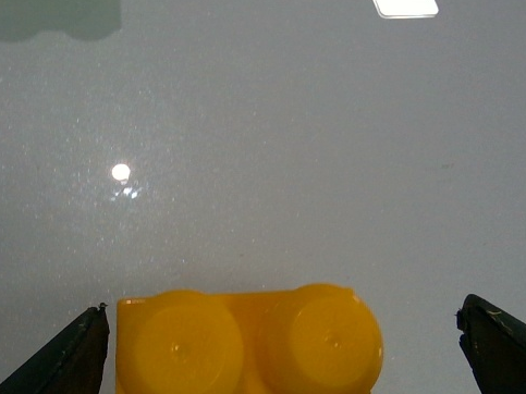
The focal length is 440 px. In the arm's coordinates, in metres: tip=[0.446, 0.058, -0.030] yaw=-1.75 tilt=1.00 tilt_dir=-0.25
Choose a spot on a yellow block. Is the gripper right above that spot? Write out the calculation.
Yellow block: at (248, 358)
Going straight down, the gripper lands at: (271, 300)
Error right in the image: about -0.006 m
Error up in the image: about -0.013 m
Image right, in the arm's axes = (cos(yaw), sin(yaw)) = (cos(-1.75), sin(-1.75)) = (-0.178, -0.984)
Image up, in the arm's axes = (-sin(yaw), cos(yaw)) = (0.984, -0.178)
Move = error right * image right + error up * image up = -0.006 * (-0.178, -0.984) + (-0.013) * (0.984, -0.178) = (-0.012, 0.008) m
New position = tip + move = (0.446, 0.058) + (-0.012, 0.008) = (0.434, 0.066) m
Distance to move = sqrt((-0.012)^2 + 0.008^2) = 0.014 m
Lined up (within 0.02 m)? 0.014 < 0.02, so yes
